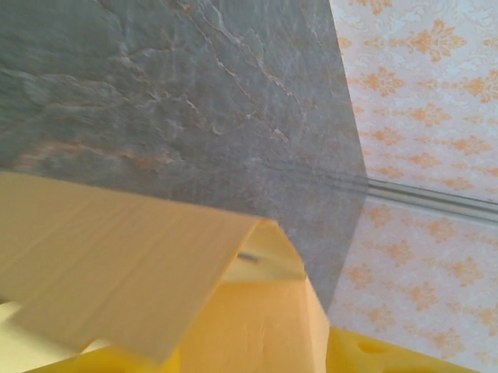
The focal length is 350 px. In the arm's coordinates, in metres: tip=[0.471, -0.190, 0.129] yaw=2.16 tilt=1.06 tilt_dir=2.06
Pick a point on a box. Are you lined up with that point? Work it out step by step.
Box: at (252, 327)
Where the gripper would land if lowered straight down: (233, 338)
Error right in the picture ≈ 0.007 m
Error up in the picture ≈ -0.002 m
Picture right, in the arm's axes = (cos(yaw), sin(yaw)) = (cos(2.16), sin(2.16)) = (-0.556, 0.831)
Picture up, in the arm's axes = (-sin(yaw), cos(yaw)) = (-0.831, -0.556)
Move = error right × picture right + error up × picture up = 0.007 × (-0.556, 0.831) + (-0.002) × (-0.831, -0.556) = (-0.002, 0.007) m
Target = tip + move = (0.471, -0.190) + (-0.002, 0.007) = (0.469, -0.183) m
Distance to move = √((-0.002)² + 0.007²) = 0.007 m
Lined up (within 0.02 m)? 0.007 < 0.02, so yes
